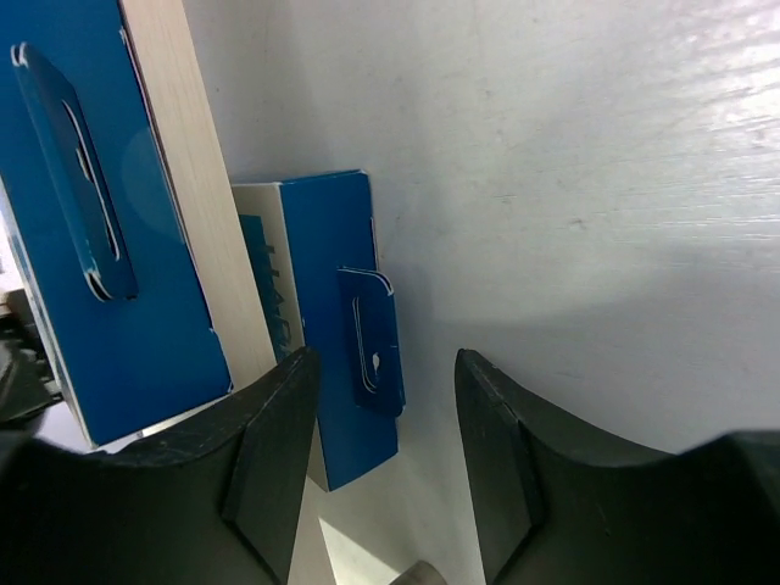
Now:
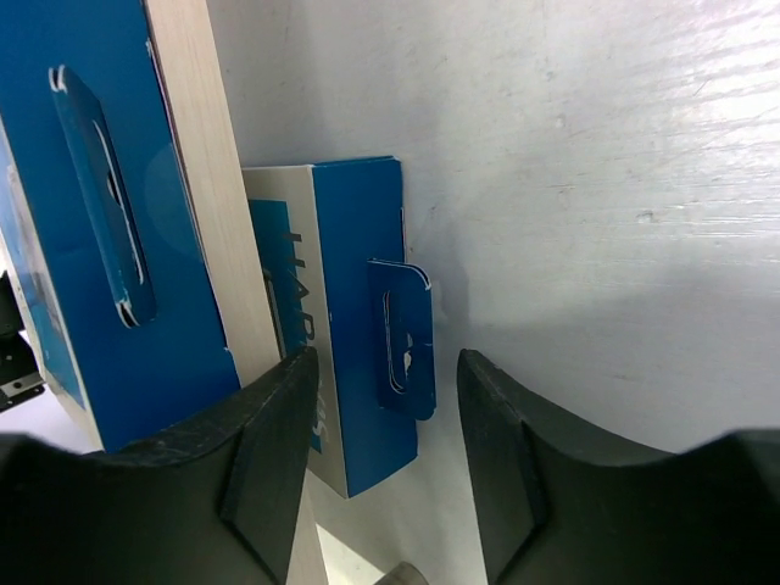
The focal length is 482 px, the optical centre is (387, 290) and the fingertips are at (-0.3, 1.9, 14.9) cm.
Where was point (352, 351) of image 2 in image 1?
[327, 354]
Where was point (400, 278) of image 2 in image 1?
[366, 285]
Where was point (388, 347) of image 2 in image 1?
[360, 350]
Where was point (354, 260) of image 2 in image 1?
[325, 268]
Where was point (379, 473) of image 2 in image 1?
[359, 468]
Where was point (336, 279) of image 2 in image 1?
[309, 286]
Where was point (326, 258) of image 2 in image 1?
[296, 267]
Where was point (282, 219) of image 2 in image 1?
[257, 233]
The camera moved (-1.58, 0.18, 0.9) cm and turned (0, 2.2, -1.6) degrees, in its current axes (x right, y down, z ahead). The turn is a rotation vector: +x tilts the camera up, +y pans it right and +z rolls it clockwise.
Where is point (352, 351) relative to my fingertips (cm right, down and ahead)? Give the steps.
Match in image 1: (327, 354)
Lens distortion: small
With the camera's turn undone = (327, 354) rotated by (0, -2.2, 1.6) degrees = (306, 352)
Shift in x = 306 - 352 = -46 px
Pixels from centre = 306 - 387 = -81 px
Depth = (focal length * move right - pixels from centre * move ahead) / shift = (482 * (-1.58) - (-81) * 0.9) / (-46) = (-761.56 - (-72.9)) / (-46) = -688.66 / (-46) = 15.0 cm
Right of the camera = (x - centre x) * depth / focal length = (352 - 387) * 15.0 / 482 = -1.1 cm
Down from the camera = (y - centre y) * depth / focal length = (351 - 290) * 15.0 / 482 = 1.9 cm
Offset = (right, down, depth) - fingertips = (-1.1, 1.9, 15.0) - (-0.3, 1.9, 14.9) = (-0.8, 0.0, 0.1) cm
Would the fingertips close on that exact spot? yes
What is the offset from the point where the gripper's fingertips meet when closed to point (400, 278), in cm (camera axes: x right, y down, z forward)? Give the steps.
Match in image 1: (366, 285)
Lens distortion: small
With the camera's turn undone = (366, 285) rotated by (0, -2.2, 1.6) degrees = (348, 284)
Shift in x = 348 - 400 = -52 px
Pixels from centre = 348 - 387 = -39 px
Depth = (focal length * move right - pixels from centre * move ahead) / shift = (482 * (-1.58) - (-39) * 0.9) / (-52) = (-761.56 - (-35.1)) / (-52) = -726.46 / (-52) = 14.0 cm
Right of the camera = (x - centre x) * depth / focal length = (400 - 387) * 14.0 / 482 = 0.4 cm
Down from the camera = (y - centre y) * depth / focal length = (278 - 290) * 14.0 / 482 = -0.3 cm
Offset = (right, down, depth) - fingertips = (0.4, -0.3, 14.0) - (-0.3, 1.9, 14.9) = (0.7, -2.2, -0.9) cm
Would the fingertips close on that exact spot? no
